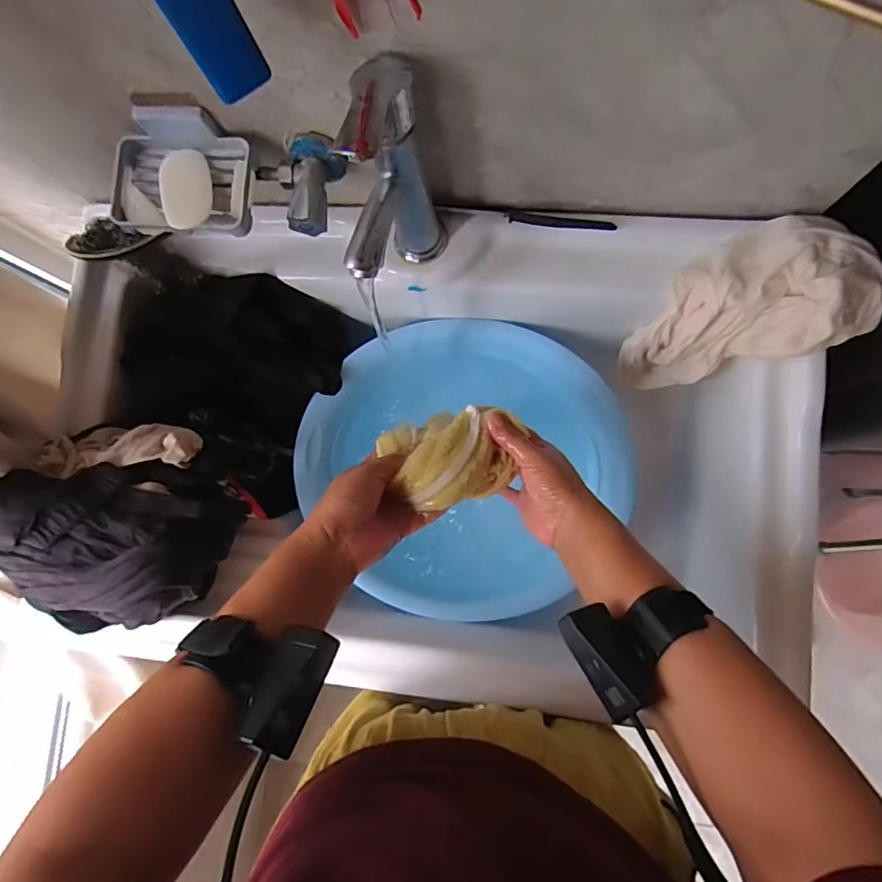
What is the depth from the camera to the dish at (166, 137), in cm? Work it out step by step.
Edges: (114, 163), (254, 163)
True size across the line of sight: about 12.4 cm
Apparent size = 254 - 114 = 140 px
Focal length: about 510 px
Distance from the camera = focal length * true size / apparent size = 510 * 12.4 / 140 = 45.2 cm
